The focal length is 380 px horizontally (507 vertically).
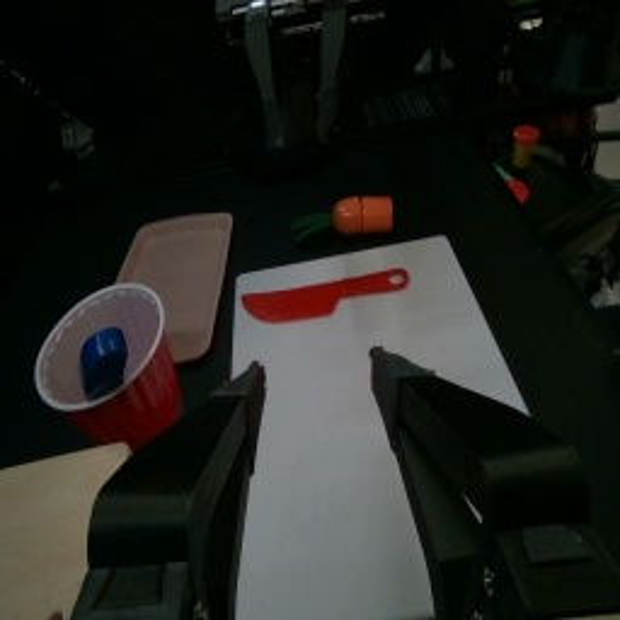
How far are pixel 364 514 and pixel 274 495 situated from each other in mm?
76

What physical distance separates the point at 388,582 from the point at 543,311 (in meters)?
0.265

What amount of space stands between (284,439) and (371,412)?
0.083 m

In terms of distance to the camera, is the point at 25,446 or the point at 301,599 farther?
the point at 25,446

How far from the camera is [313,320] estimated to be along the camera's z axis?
0.423 m

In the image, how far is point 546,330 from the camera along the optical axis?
379 mm

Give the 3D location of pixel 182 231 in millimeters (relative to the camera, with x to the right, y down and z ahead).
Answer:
(-185, -89, 547)

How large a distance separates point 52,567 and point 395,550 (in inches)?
8.78

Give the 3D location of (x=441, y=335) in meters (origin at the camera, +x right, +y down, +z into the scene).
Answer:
(0.135, 0.017, 0.391)

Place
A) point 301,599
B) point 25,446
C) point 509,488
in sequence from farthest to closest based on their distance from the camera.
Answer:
1. point 25,446
2. point 301,599
3. point 509,488

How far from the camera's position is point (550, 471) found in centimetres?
7.3

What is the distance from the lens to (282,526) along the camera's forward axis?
1.005 ft

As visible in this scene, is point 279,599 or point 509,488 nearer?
point 509,488

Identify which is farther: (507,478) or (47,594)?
(47,594)

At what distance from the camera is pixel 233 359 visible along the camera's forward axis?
40.8cm

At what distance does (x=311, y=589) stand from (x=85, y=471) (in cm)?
16.8

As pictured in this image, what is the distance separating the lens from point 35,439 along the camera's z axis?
0.383 m

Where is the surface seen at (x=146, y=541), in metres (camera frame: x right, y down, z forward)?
(-0.030, 0.031, 0.069)

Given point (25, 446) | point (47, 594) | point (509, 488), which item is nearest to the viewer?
point (509, 488)

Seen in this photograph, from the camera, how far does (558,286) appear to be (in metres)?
0.407

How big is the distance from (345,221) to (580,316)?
0.267m

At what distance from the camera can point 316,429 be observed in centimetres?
34.9

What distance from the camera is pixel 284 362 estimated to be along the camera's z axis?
0.397 m
